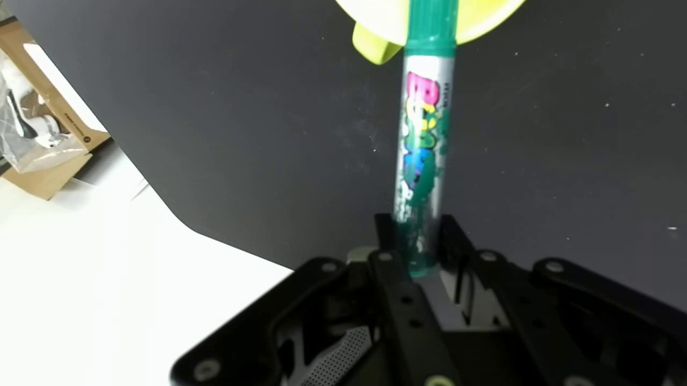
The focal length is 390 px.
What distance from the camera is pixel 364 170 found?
376mm

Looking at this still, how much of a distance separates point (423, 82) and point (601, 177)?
0.590 ft

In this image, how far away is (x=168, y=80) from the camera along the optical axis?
0.46m

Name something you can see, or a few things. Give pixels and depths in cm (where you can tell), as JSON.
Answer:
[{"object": "green marker", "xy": [425, 134], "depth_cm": 14.3}, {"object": "mug", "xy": [375, 45]}]

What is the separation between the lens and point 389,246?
0.14 metres

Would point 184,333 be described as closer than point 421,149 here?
No

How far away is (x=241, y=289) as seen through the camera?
1.32 meters

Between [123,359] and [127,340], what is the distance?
6.4 centimetres

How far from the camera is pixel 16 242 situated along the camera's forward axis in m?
1.90

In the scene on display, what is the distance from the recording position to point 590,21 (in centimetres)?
19.9

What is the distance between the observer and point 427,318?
0.298 feet

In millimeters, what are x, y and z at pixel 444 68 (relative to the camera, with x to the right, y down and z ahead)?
(34, -44, 136)

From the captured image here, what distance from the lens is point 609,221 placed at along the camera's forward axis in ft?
0.89

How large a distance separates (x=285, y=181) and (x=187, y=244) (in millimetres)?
1208

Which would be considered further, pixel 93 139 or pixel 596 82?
pixel 93 139

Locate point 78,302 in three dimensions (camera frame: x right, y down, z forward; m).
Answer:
(-1.027, 0.417, 1.518)

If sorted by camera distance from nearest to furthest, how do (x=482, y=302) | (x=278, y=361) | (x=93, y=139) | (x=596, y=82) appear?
(x=278, y=361)
(x=482, y=302)
(x=596, y=82)
(x=93, y=139)

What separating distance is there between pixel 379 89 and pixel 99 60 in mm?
433
